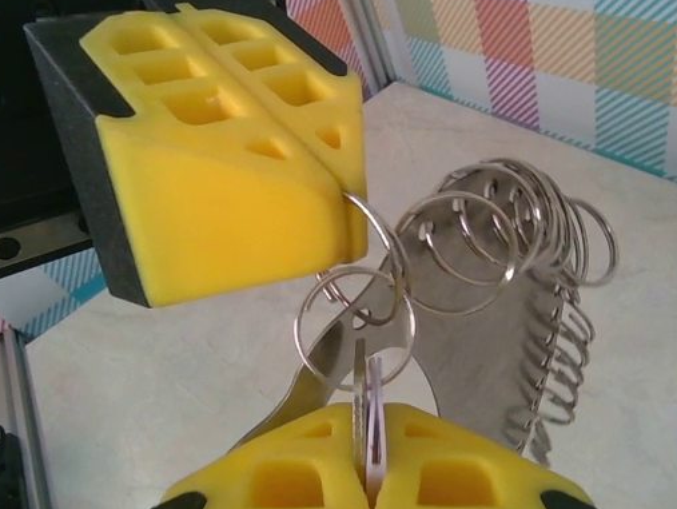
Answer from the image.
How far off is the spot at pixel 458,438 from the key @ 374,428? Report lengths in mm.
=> I get 12 mm.
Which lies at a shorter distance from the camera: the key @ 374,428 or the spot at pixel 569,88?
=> The key @ 374,428 is closer.
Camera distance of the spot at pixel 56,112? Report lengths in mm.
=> Looks like 96 mm.
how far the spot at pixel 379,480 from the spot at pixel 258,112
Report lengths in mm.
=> I'd say 59 mm.
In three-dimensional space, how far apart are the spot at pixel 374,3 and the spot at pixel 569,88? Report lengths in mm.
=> Roughly 379 mm.
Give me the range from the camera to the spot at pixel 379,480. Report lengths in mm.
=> About 67 mm from the camera.
